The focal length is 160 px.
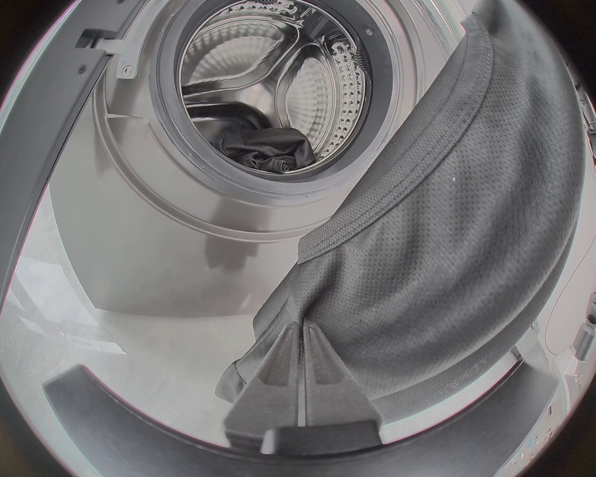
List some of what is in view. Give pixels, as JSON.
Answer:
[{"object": "perforated grey fabric", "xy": [446, 248]}]

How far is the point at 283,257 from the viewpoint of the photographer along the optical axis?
280 millimetres

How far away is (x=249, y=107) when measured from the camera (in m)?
0.327

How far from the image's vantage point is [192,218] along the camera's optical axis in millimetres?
175

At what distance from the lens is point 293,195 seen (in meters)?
0.217

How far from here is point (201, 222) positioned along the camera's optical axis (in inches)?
7.26

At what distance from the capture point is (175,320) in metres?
0.258

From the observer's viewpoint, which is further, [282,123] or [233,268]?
[282,123]

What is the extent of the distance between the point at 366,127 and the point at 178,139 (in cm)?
27.3

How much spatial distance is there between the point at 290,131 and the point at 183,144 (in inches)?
8.16

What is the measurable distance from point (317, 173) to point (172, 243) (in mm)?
246

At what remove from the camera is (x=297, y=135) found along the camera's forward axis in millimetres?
258

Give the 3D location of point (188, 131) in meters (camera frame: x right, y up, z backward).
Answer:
(-0.110, 0.107, -0.125)

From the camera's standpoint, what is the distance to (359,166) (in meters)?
0.231

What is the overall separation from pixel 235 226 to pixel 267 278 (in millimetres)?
126

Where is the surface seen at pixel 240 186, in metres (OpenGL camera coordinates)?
(-0.068, 0.061, -0.180)

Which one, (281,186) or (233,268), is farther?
(233,268)

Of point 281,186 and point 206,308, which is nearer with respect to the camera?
point 281,186
